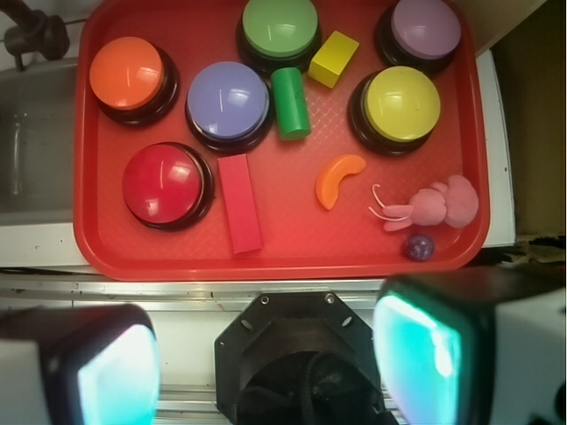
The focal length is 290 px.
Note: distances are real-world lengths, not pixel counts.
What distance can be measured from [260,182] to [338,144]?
87 millimetres

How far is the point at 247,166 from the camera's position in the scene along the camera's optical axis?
0.913ft

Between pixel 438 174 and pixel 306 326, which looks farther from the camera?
pixel 438 174

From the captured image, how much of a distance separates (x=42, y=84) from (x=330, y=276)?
14.48 inches

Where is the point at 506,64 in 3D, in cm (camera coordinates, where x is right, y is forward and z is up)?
(26.6, 29.7, 17.1)

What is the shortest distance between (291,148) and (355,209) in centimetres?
8.9

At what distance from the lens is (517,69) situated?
0.956ft

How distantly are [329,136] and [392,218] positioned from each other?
0.334ft

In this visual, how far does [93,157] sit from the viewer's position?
288 mm

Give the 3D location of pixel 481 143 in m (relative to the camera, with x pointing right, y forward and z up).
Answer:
(0.213, 0.279, 0.073)

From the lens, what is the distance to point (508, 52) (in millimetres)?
294

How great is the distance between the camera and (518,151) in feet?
0.972

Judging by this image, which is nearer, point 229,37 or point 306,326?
point 306,326

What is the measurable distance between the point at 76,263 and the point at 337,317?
10.39 inches

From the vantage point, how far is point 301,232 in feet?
0.950

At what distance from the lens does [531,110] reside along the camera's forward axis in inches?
11.27

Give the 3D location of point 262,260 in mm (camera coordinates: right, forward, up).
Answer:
(-6, 287, -43)

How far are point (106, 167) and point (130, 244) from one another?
8.3 cm

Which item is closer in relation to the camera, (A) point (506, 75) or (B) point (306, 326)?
(B) point (306, 326)

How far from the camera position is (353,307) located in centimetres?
28.0

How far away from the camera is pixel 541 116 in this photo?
0.276 metres
